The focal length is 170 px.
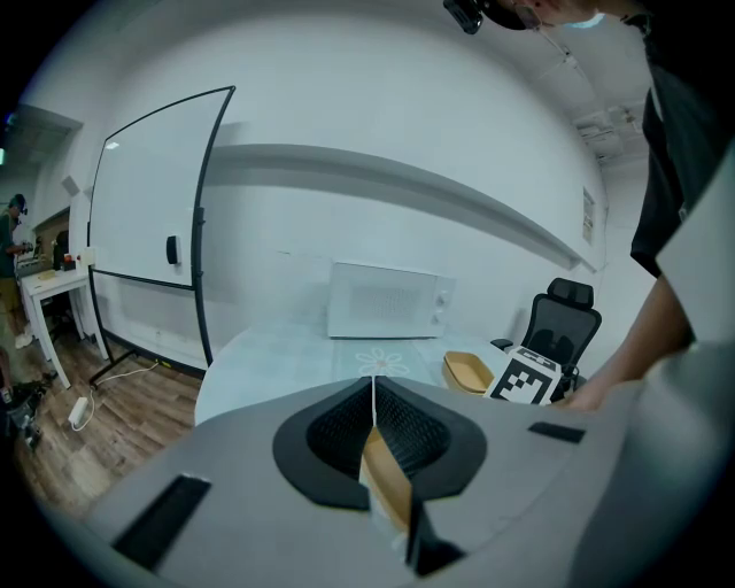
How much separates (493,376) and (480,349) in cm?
28.5

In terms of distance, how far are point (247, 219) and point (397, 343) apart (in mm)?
977

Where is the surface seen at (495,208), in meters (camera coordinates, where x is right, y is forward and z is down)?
(0.799, 0.902, -0.537)

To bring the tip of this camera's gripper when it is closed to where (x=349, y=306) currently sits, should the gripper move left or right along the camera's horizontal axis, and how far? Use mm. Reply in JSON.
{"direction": "left", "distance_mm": 72}

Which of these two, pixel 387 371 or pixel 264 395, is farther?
pixel 387 371

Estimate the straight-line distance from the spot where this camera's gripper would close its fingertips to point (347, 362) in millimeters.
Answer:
387

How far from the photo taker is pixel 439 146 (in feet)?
2.24

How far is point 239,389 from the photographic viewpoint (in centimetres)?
28.6

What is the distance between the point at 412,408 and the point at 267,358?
1.511ft

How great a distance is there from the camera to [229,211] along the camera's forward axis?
75.7 centimetres

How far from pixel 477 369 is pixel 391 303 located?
33.7cm

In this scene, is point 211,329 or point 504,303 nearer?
point 211,329

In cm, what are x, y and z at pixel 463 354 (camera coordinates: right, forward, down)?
(28.7, 48.1, 19.1)

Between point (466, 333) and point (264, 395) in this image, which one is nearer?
point (264, 395)

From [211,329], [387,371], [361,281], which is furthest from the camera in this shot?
[211,329]

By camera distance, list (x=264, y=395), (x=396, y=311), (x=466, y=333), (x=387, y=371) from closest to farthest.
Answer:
(x=264, y=395) → (x=387, y=371) → (x=396, y=311) → (x=466, y=333)

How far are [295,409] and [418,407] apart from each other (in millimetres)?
56

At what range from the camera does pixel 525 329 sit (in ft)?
4.20

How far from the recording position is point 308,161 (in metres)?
0.76

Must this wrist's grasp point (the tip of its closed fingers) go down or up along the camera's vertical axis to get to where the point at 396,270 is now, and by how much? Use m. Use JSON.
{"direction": "up", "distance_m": 0.124}

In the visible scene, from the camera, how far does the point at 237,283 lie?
2.815ft

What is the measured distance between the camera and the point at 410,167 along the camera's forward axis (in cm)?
70.8

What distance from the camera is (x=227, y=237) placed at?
2.590 ft

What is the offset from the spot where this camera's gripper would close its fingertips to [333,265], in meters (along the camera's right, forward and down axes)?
(-0.114, 0.388, -0.132)

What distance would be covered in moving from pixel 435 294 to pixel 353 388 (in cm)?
57.9

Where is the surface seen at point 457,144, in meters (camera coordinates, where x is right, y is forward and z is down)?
(0.459, 0.688, -0.780)

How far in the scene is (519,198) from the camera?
0.81 metres
